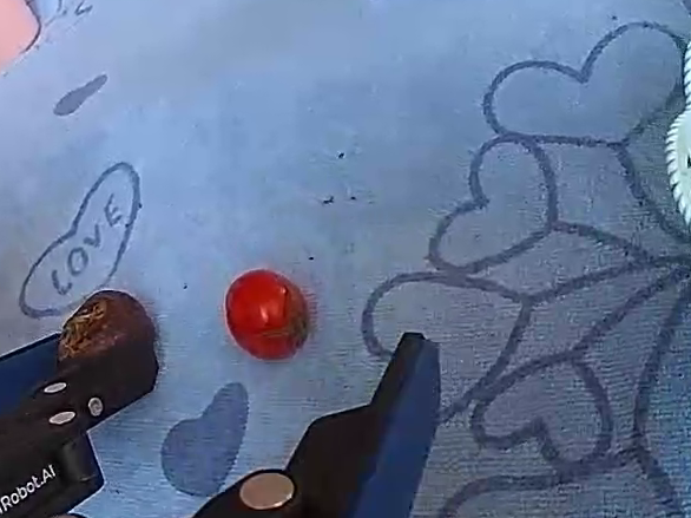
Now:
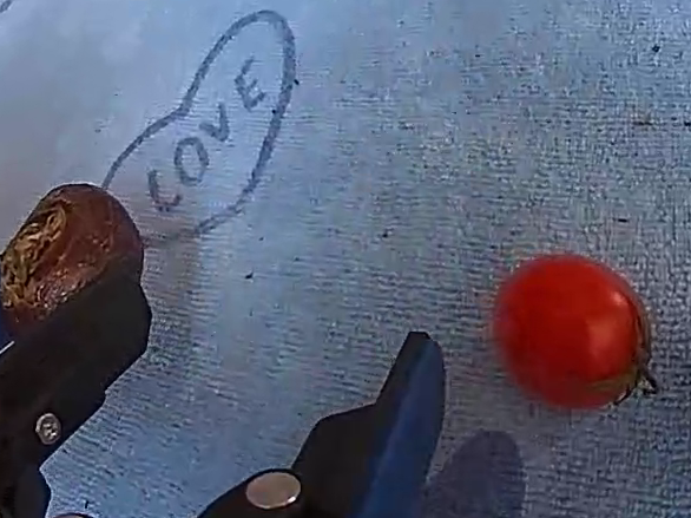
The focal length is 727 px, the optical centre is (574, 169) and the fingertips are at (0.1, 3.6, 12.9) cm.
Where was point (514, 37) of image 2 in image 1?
[258, 159]
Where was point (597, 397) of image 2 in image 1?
[275, 347]
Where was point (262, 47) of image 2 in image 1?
[120, 186]
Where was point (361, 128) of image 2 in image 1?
[172, 226]
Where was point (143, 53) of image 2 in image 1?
[43, 198]
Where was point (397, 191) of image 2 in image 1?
[191, 261]
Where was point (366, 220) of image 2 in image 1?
[174, 280]
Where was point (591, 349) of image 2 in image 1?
[263, 318]
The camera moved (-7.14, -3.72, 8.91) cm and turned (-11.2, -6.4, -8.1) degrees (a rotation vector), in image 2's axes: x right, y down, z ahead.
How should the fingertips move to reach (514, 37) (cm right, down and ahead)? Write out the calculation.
Same point in image 1: (258, 159)
Lens distortion: too large to triangulate
Depth ≈ 18.1 cm
Right of the camera = (x - centre x) × depth / focal length = (514 - 574) × 18.1 / 727 = -1.5 cm
Down from the camera = (y - centre y) × depth / focal length = (37 - 169) × 18.1 / 727 = -3.3 cm
Offset = (right, down, depth) - fingertips = (-1.5, -3.3, 18.1) - (0.1, 3.6, 12.9) = (-1.6, -6.9, 5.2) cm
Between the fingers? no
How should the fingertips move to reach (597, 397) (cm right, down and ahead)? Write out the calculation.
Same point in image 1: (275, 347)
Lens distortion: too large to triangulate
Depth ≈ 11.7 cm
Right of the camera = (x - centre x) × depth / focal length = (597 - 574) × 11.7 / 727 = 0.4 cm
Down from the camera = (y - centre y) × depth / focal length = (397 - 169) × 11.7 / 727 = 3.7 cm
Offset = (right, down, depth) - fingertips = (0.4, 3.7, 11.7) - (0.1, 3.6, 12.9) = (0.3, 0.1, -1.2) cm
Between the fingers? yes
